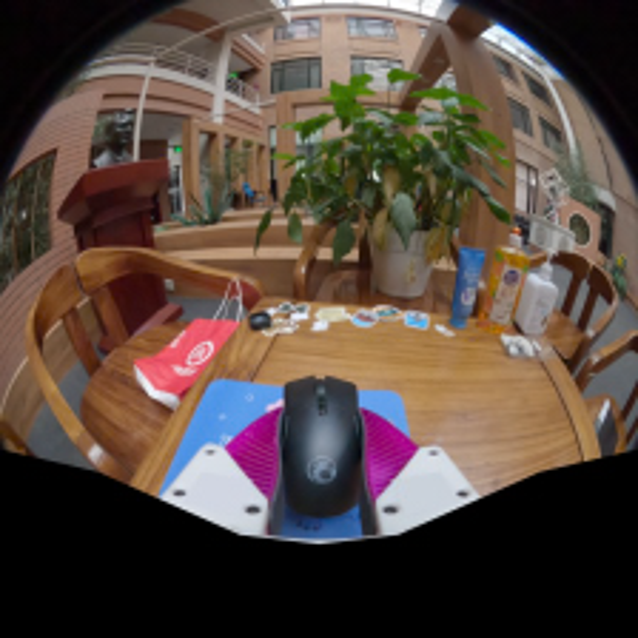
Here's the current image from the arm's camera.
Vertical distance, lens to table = 246 mm
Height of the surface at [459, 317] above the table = 22 mm
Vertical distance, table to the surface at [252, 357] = 0 mm
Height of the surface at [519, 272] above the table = 141 mm
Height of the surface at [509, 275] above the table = 131 mm
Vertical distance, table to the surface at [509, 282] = 116 mm
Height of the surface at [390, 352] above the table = 0 mm
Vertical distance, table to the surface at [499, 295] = 86 mm
